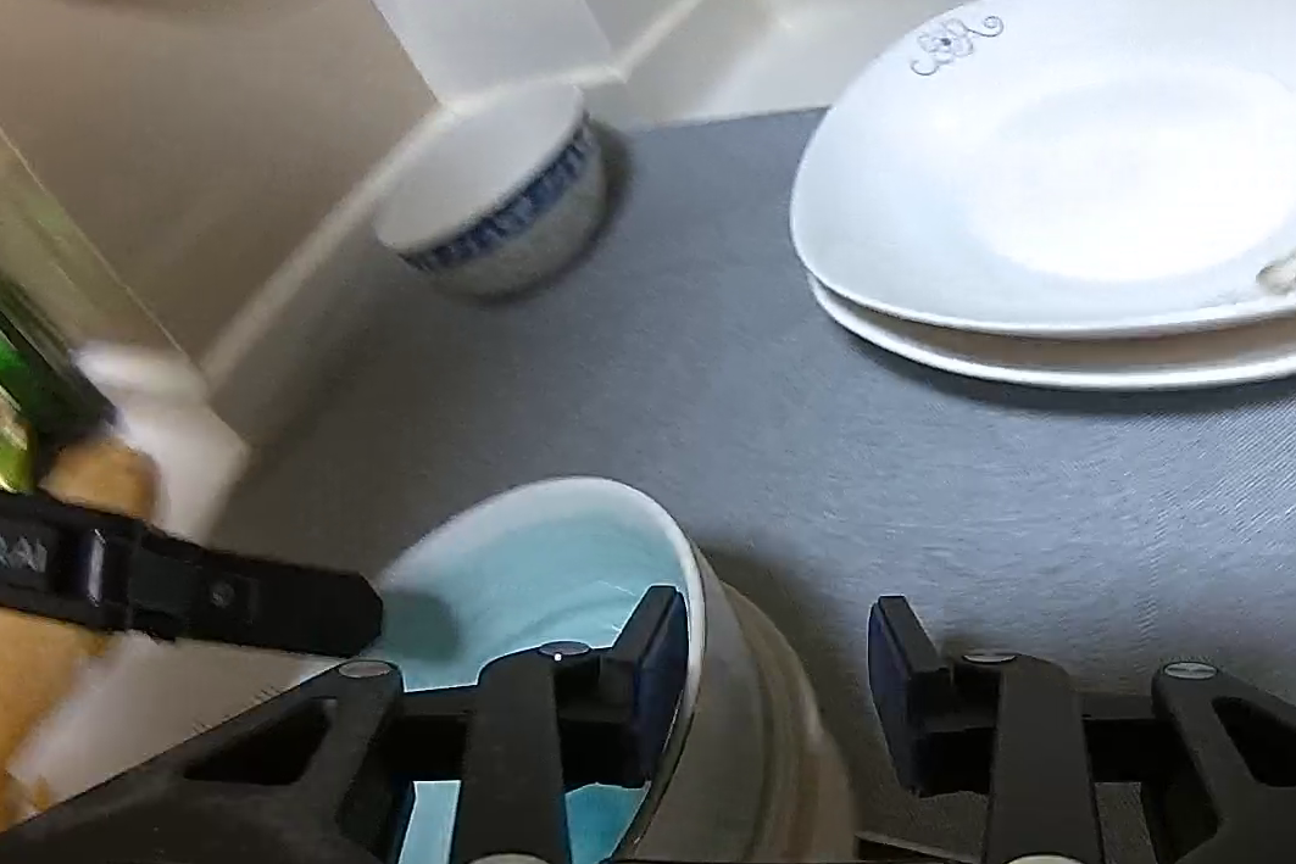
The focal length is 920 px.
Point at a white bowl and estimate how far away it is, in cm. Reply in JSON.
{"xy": [499, 201], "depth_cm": 35.6}
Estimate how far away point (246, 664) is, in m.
0.31
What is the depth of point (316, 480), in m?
0.38
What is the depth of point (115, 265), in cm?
35.7
